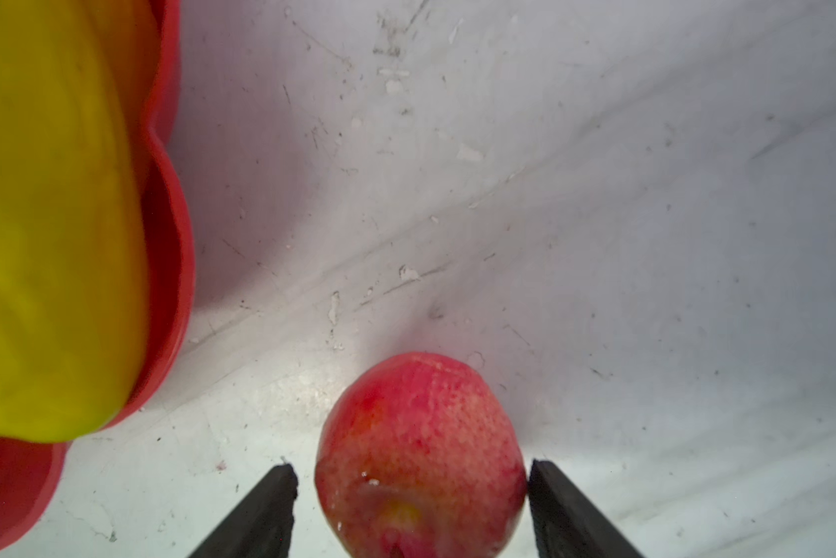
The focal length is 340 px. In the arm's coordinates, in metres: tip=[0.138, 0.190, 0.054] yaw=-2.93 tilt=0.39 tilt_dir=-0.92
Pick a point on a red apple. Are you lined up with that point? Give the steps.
Red apple: at (420, 464)
Where the gripper would land: (406, 480)
Offset right in the image ≈ 0.005 m
Offset up in the image ≈ 0.013 m
Image right, in the arm's axes = (cos(yaw), sin(yaw)) = (cos(-2.93), sin(-2.93)) = (-0.978, -0.210)
Image up, in the arm's axes = (-sin(yaw), cos(yaw)) = (0.210, -0.978)
Move = offset right × image right + offset up × image up = 0.005 × (-0.978, -0.210) + 0.013 × (0.210, -0.978) = (-0.002, -0.014) m
New position = tip + move = (0.138, 0.190) + (-0.002, -0.014) = (0.136, 0.176) m
Distance to move = √((-0.002)² + (-0.014)²) = 0.014 m
Lined up (within 0.02 m)? 0.014 < 0.02, so yes
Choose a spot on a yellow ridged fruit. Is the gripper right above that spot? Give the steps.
Yellow ridged fruit: at (42, 255)
Where the gripper would land: (406, 480)
Offset right in the image ≈ -0.071 m
Offset up in the image ≈ 0.060 m
Image right, in the arm's axes = (cos(yaw), sin(yaw)) = (cos(-2.93), sin(-2.93)) = (-0.978, -0.210)
Image up, in the arm's axes = (-sin(yaw), cos(yaw)) = (0.210, -0.978)
Move = offset right × image right + offset up × image up = -0.071 × (-0.978, -0.210) + 0.060 × (0.210, -0.978) = (0.082, -0.044) m
New position = tip + move = (0.138, 0.190) + (0.082, -0.044) = (0.220, 0.146) m
Distance to move = √(0.082² + (-0.044)²) = 0.093 m
Lined up (within 0.02 m)? 0.093 ≥ 0.02, so no
